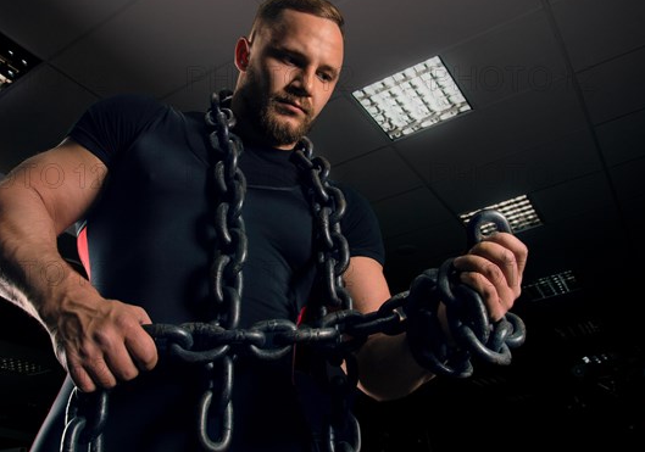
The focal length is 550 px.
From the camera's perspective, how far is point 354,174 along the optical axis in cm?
410

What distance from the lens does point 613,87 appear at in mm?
3405

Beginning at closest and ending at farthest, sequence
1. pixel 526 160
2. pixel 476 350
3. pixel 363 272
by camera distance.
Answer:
1. pixel 476 350
2. pixel 363 272
3. pixel 526 160

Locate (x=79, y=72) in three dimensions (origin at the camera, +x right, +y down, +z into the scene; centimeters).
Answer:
(-136, -86, 302)

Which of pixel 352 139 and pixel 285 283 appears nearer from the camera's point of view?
pixel 285 283

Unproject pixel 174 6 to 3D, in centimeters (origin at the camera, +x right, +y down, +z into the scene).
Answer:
(-72, -107, 266)

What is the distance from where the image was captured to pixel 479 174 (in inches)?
165

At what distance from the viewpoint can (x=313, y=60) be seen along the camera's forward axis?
1.14 metres

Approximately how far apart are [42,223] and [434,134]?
3.22 m

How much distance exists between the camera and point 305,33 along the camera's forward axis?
116 centimetres

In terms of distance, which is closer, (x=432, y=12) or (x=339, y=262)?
(x=339, y=262)

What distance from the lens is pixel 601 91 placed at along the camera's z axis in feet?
11.3

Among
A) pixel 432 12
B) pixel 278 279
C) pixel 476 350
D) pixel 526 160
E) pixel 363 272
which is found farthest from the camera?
pixel 526 160

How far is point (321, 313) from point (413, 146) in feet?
10.1

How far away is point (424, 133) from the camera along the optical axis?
3.70 m

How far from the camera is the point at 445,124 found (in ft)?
11.9

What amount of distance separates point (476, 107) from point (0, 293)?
3.19 metres

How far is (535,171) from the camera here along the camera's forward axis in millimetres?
4184

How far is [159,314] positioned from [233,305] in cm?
11

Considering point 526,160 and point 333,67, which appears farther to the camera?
point 526,160

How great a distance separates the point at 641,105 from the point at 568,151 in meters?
0.55

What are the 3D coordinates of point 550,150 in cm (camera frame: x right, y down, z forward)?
(162, -54, 395)

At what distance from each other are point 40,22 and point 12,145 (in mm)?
1174
